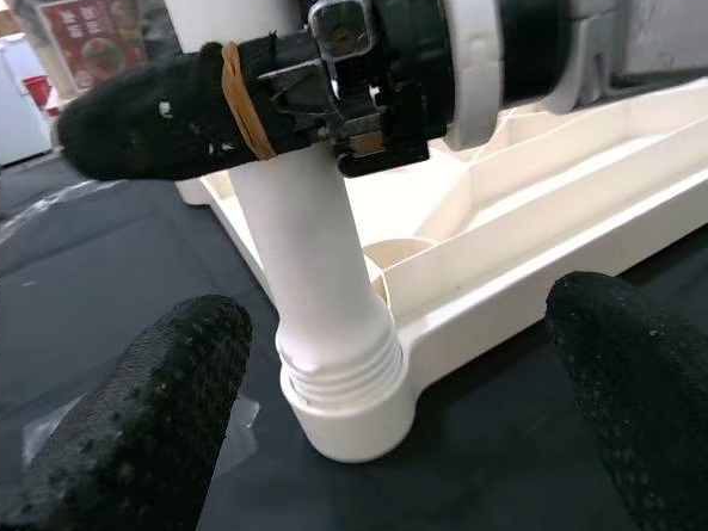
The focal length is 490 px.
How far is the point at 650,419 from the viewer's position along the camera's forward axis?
2.55 inches

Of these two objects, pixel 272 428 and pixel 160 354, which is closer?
pixel 160 354

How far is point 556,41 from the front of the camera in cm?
11.5

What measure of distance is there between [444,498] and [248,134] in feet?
0.54

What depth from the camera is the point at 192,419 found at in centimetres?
7.2

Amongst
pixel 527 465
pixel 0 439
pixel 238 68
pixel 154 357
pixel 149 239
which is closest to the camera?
pixel 154 357

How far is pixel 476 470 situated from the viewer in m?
0.21

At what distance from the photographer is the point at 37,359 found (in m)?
0.34

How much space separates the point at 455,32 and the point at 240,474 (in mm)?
208

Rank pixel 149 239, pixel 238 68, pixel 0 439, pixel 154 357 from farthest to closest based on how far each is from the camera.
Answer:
pixel 149 239
pixel 0 439
pixel 238 68
pixel 154 357

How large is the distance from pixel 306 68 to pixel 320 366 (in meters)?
0.12

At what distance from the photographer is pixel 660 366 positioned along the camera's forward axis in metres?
0.06

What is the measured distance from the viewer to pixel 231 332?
0.09 metres

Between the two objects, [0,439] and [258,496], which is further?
[0,439]

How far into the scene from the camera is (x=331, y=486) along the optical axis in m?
0.21

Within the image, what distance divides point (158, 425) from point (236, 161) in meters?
0.09

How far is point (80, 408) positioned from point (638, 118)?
1.436 feet

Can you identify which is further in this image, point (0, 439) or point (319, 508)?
point (0, 439)

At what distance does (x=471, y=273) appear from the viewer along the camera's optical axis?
248 millimetres

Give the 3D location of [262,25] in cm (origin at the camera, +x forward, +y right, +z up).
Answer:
(12.5, -2.4, 6.2)

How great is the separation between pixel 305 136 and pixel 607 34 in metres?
0.08

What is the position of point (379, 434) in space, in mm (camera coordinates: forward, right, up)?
(212, 11, -75)

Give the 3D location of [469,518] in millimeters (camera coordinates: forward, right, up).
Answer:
(190, 46, -101)
